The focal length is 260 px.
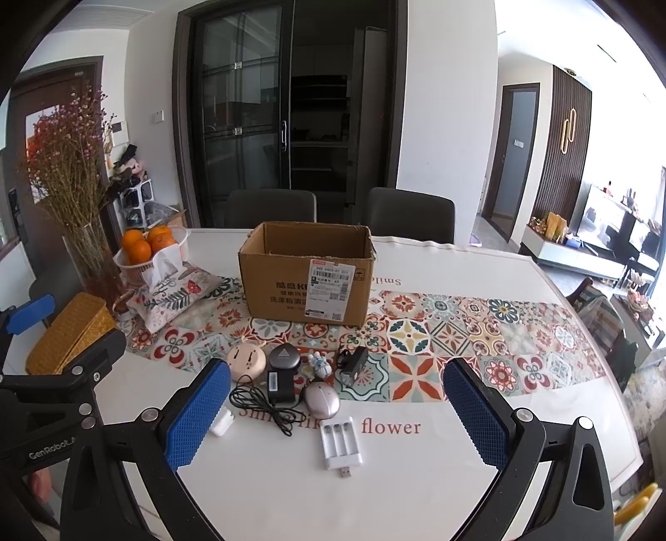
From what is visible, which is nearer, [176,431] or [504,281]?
[176,431]

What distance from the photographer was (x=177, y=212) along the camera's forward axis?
1.66 m

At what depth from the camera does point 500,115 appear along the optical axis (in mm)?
2534

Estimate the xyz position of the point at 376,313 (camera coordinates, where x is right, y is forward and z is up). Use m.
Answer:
(0.084, 0.545, -0.057)

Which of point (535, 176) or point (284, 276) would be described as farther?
point (535, 176)

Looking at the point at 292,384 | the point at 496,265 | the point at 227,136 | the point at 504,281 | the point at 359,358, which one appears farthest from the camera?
the point at 227,136

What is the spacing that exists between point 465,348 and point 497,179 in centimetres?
383.6

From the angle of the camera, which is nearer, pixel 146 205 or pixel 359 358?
pixel 359 358

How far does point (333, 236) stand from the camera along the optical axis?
0.56 m

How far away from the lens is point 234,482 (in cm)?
25.4

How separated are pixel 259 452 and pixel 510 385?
449 mm

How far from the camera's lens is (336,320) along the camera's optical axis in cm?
50.1

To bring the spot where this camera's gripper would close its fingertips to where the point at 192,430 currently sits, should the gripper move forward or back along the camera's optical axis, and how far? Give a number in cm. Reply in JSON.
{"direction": "back", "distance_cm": 5.9}

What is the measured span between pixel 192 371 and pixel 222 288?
0.25m

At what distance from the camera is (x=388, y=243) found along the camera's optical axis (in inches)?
32.02

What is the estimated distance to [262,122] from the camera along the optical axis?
141.8 cm

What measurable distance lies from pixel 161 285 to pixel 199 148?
159.8 centimetres

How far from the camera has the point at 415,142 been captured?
133.8cm

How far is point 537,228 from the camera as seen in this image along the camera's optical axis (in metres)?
2.06

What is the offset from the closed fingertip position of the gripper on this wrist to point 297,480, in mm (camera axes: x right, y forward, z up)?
(-54, 139, -223)

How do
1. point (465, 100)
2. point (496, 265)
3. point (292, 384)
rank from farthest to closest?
point (465, 100) > point (496, 265) > point (292, 384)

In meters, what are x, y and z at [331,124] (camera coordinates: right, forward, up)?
(-0.072, 3.069, 2.259)

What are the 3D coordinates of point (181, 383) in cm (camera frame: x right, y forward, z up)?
(-27.5, 37.2, -17.1)

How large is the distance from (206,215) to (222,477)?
2018mm

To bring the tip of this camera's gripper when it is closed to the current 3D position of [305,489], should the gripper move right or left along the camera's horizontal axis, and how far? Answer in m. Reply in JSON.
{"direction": "left", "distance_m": 0.042}

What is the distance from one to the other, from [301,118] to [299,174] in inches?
33.46

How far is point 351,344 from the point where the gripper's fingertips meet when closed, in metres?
0.35
